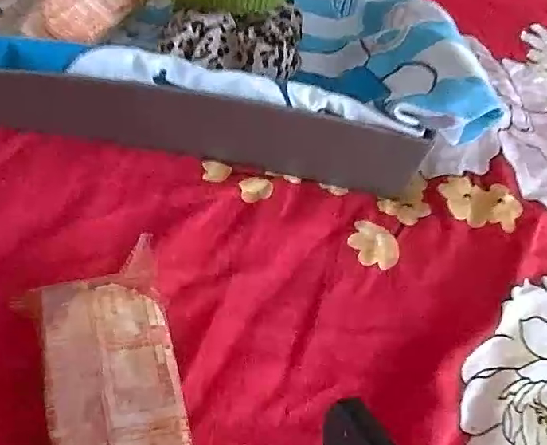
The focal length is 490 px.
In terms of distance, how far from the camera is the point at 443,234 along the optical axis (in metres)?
0.204

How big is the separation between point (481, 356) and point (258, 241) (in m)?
0.099

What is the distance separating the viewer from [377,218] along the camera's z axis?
0.206 m

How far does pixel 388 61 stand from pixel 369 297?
0.367 ft

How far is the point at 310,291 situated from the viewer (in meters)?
0.180

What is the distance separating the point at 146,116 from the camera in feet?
0.640

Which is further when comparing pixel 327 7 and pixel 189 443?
pixel 327 7

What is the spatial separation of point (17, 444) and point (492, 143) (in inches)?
10.03

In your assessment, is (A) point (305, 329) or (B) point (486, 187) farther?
(B) point (486, 187)

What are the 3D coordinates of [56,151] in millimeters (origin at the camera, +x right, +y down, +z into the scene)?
(-94, -32, 199)

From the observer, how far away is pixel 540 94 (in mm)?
290

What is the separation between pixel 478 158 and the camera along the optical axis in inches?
9.19

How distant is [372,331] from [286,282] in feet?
0.121

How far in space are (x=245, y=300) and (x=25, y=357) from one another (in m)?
0.080

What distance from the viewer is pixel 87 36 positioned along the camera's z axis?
22.0 centimetres

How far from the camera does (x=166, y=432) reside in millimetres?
119

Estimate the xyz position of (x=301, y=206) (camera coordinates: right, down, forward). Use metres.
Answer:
(0.012, -0.006, 0.204)

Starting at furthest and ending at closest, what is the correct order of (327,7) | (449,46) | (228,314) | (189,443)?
(327,7)
(449,46)
(228,314)
(189,443)

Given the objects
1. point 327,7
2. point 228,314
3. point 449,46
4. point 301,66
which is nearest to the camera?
point 228,314

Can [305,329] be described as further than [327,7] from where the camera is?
No

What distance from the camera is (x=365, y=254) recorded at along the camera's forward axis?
0.194 m

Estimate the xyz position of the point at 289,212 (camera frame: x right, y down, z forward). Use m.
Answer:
(0.007, -0.004, 0.201)

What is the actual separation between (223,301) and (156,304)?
1.34 inches
